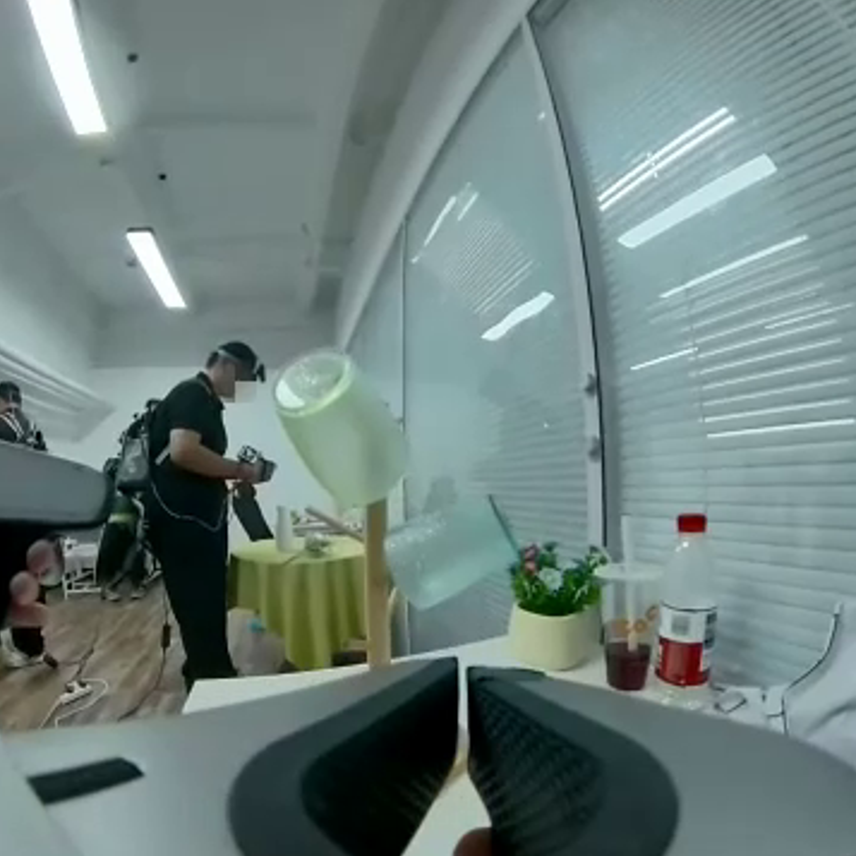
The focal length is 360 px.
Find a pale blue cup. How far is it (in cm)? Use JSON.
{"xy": [454, 555], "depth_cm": 29.0}
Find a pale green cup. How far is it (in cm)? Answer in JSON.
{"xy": [341, 430], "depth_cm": 21.1}
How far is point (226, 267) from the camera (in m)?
3.08
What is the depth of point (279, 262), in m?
3.19
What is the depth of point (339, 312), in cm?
369.3
